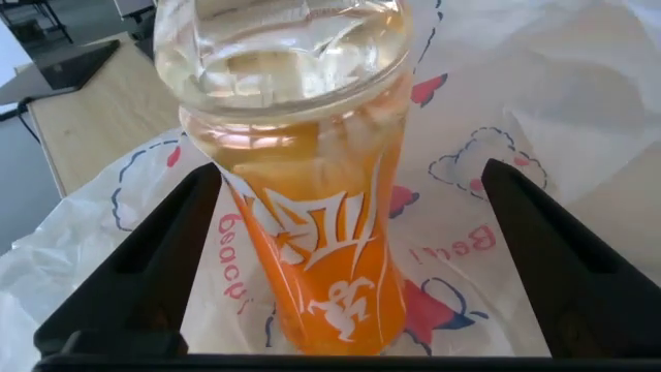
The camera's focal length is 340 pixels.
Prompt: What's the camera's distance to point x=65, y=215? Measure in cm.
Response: 17 cm

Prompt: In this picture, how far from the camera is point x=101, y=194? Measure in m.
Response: 0.18 m

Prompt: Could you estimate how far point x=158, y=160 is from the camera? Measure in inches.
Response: 7 in

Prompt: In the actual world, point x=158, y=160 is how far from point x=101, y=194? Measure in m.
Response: 0.03 m

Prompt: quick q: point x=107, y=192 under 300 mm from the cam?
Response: yep

